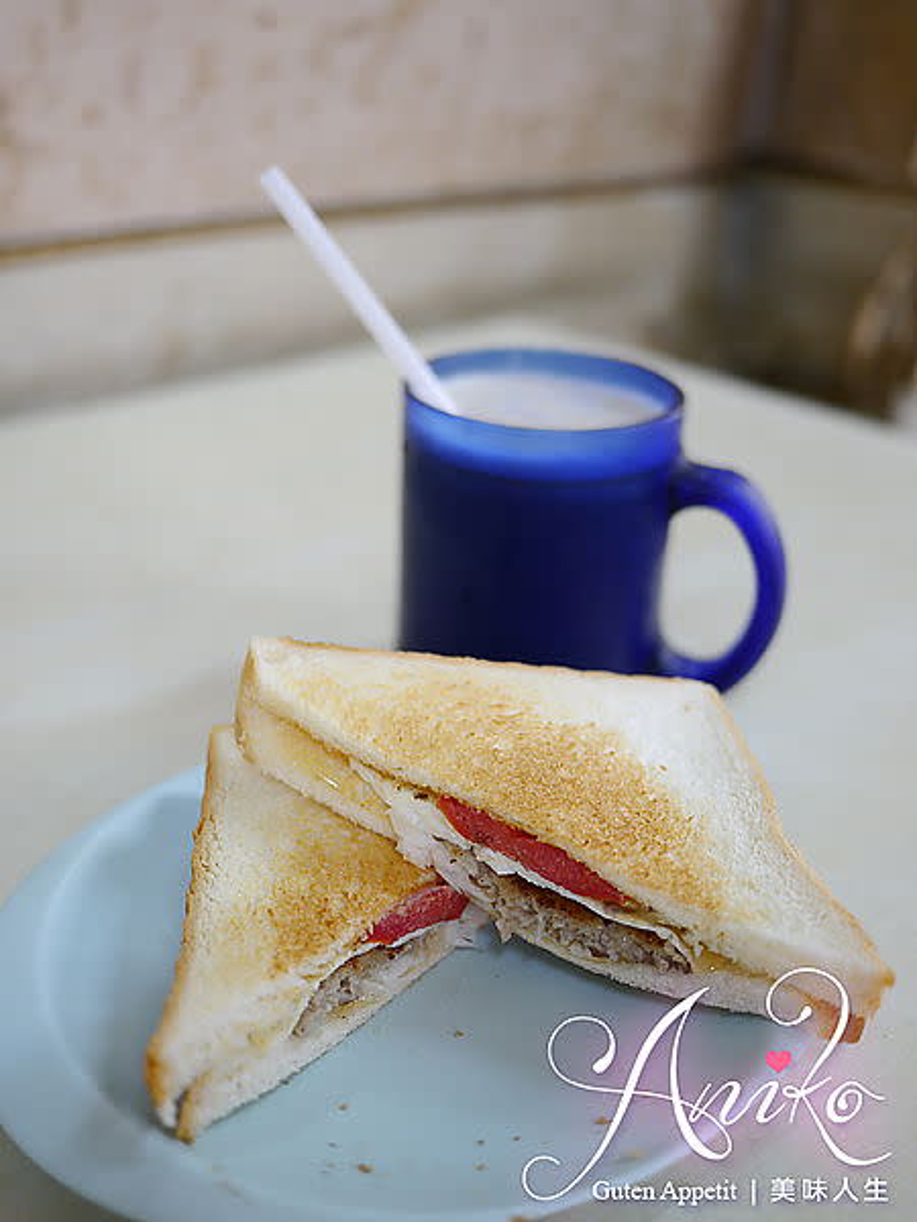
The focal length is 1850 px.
Question: Estimate the camera's range to the blue ceramic mug seen at 563,524. Measure in cm. Leave out the unit.
Answer: 48.8

Question: What depth would a depth sensor at the camera report for the creamy drink seen at 547,402 in cm? Leave out the unit.
Answer: 52.9

Question: how far away is the toasted sandwich seen at 567,817 from the camera in this shot
Measure in cm. Leave out the unit.
Answer: 43.1

Question: Depth reading at the spot at pixel 80,736 in cm? Leave out the unit.
Answer: 51.2

